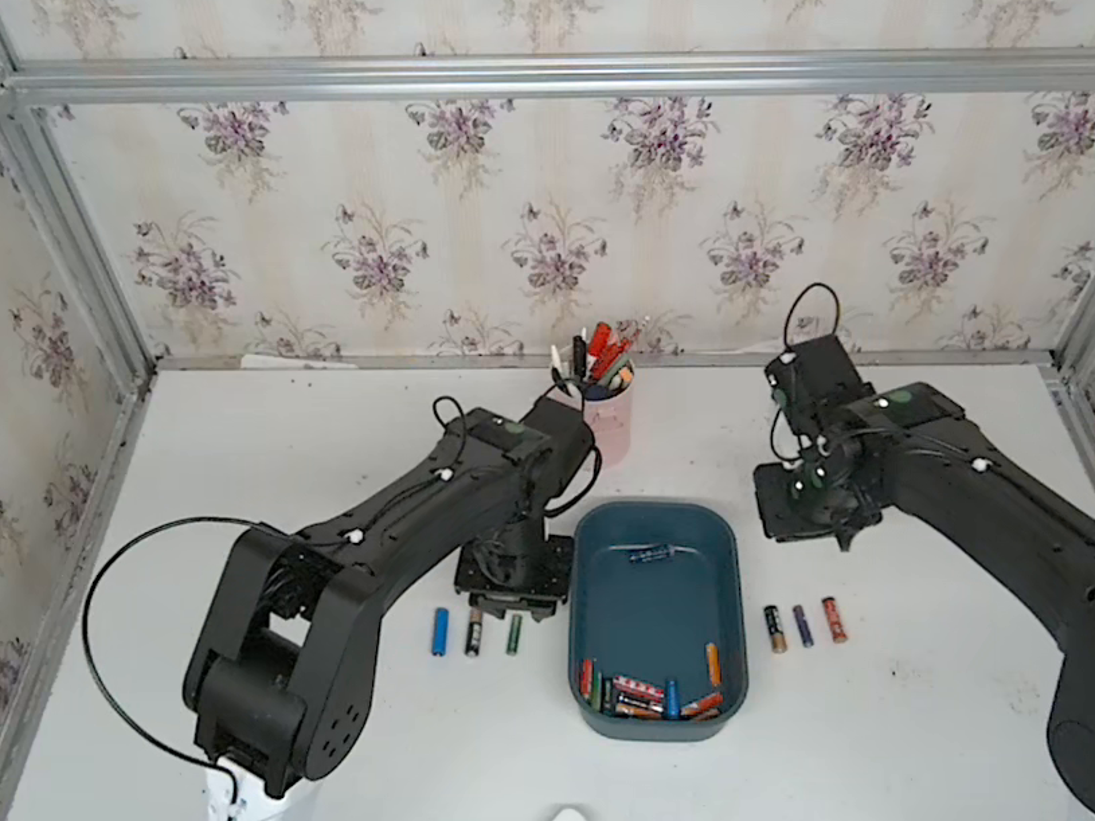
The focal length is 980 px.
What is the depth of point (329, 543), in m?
0.577
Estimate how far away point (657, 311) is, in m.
1.228
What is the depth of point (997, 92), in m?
1.016
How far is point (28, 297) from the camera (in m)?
1.046
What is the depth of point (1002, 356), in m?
1.279
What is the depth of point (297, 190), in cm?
109.3
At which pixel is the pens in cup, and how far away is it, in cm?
(598, 367), 108.6 cm
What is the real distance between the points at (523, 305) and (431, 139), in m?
0.241
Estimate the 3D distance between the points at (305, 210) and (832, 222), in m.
0.603
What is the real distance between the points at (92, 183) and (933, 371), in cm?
101.3
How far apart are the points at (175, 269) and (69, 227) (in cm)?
12.2
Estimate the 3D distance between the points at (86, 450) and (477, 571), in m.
0.574
